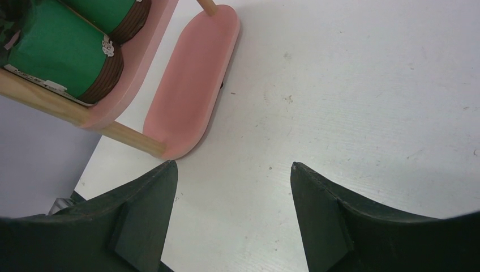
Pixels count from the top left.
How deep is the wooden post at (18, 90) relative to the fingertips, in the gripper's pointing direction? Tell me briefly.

15.4 cm more.

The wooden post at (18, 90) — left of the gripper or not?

Yes.

